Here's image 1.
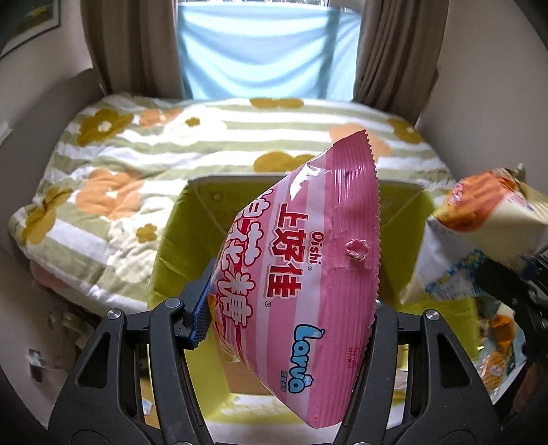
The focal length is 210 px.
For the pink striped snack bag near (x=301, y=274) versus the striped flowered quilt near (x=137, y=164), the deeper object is the striped flowered quilt.
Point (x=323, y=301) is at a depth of 0.068 meters.
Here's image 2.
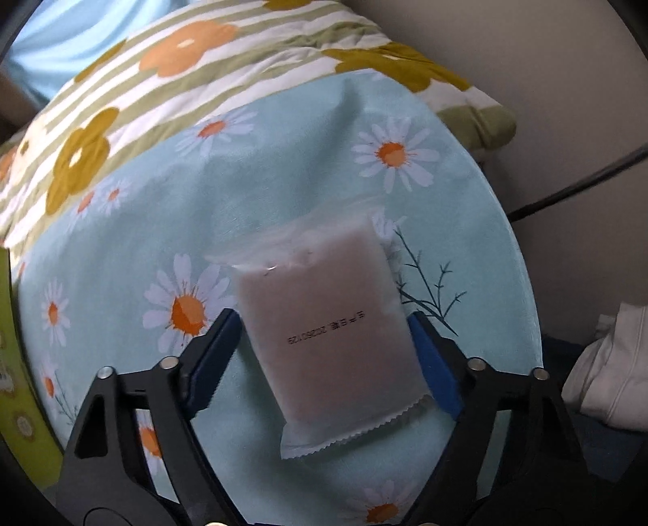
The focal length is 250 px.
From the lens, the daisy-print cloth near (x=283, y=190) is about 0.126 meters away.
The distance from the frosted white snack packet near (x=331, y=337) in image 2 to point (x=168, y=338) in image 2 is 0.085 meters.
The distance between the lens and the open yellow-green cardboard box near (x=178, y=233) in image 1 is 0.194 meters.
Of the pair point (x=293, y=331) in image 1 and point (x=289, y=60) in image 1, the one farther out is point (x=289, y=60) in image 1.
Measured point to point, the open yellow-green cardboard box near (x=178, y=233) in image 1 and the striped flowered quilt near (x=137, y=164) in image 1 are 0.648 meters apart.
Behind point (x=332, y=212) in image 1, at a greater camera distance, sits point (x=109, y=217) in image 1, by 0.413 meters.
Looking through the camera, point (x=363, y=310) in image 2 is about 0.089 meters away.
